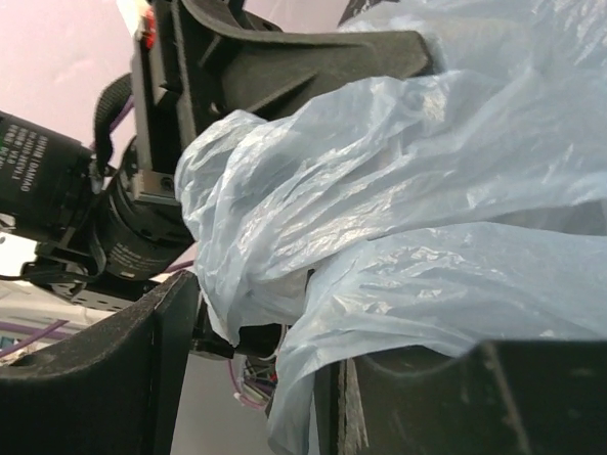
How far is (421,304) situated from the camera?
82mm

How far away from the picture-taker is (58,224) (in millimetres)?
204

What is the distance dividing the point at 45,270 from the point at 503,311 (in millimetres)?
273

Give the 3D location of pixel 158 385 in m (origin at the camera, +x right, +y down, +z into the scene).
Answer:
(-0.035, 0.038, 0.104)

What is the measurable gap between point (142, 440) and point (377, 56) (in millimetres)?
109

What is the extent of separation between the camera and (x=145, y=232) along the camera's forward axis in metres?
0.210

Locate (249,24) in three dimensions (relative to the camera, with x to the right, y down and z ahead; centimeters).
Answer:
(-2.4, -8.8, 19.0)

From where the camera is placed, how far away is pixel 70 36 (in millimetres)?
587

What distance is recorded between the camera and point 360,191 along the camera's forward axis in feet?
0.335

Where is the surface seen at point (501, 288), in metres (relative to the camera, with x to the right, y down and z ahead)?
(0.036, 0.011, 0.084)

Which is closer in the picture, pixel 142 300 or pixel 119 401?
pixel 119 401

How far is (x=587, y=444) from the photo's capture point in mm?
31

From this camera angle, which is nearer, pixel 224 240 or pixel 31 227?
pixel 224 240

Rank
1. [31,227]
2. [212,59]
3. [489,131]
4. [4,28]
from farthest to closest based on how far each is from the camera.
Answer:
[4,28], [31,227], [212,59], [489,131]

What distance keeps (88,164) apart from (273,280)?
15.2 cm

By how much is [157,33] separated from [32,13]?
1.759ft

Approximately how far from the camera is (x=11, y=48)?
22.27 inches

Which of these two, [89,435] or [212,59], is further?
[212,59]

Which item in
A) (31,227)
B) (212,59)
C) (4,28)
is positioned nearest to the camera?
(212,59)

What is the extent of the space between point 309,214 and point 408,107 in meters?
0.035

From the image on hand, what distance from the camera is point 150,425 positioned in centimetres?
9.7

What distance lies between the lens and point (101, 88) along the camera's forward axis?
2.062 feet

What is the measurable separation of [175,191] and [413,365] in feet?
0.306
